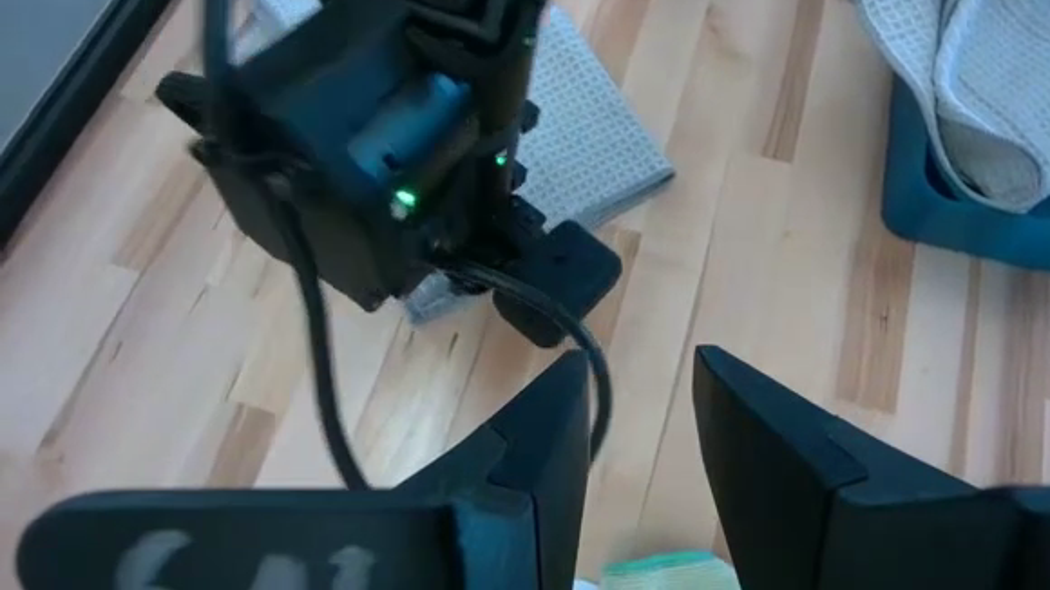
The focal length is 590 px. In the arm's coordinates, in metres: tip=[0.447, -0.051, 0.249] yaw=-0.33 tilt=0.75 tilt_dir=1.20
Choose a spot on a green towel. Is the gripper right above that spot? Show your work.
Green towel: pixel (701, 565)
Spot straight below the gripper: (590, 471)
Error right in the picture ~ 0.057 m
Error up in the picture ~ -0.049 m
Picture right, in the arm's axes = (cos(yaw), sin(yaw)) = (cos(-0.33), sin(-0.33)) = (0.946, -0.324)
Picture up, in the arm's axes = (-sin(yaw), cos(yaw)) = (0.324, 0.946)
Move = error right * picture right + error up * picture up = 0.057 * (0.946, -0.324) + (-0.049) * (0.324, 0.946) = (0.038, -0.065) m
Goal = tip + move = (0.447, -0.051) + (0.038, -0.065) = (0.485, -0.116) m
Length of the move = sqrt(0.038**2 + (-0.065)**2) = 0.075 m
Lined up (within 0.02 m)? 0.075 >= 0.02, so no
